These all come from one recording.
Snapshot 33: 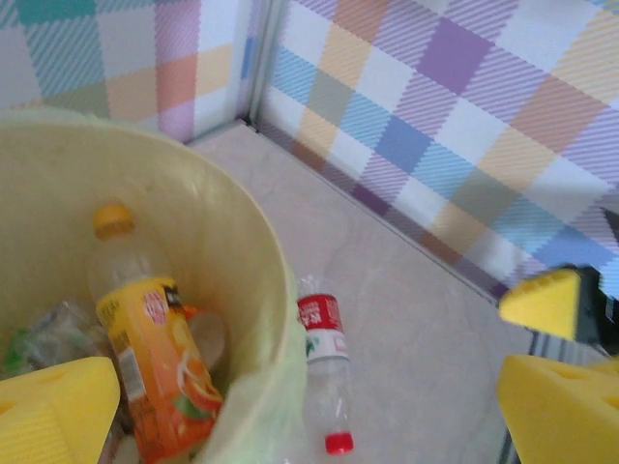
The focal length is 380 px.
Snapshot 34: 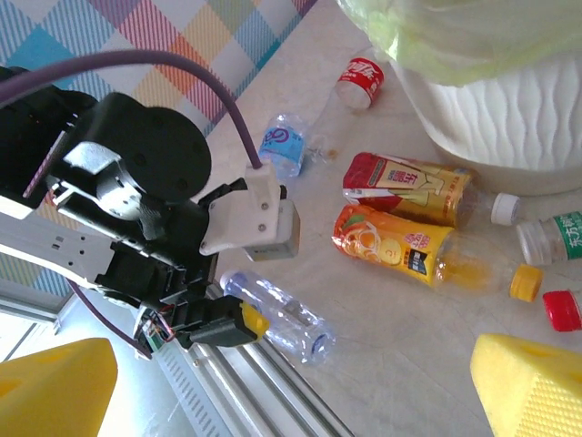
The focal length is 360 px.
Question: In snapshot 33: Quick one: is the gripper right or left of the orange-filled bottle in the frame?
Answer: Right

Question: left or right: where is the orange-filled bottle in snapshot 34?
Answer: Right

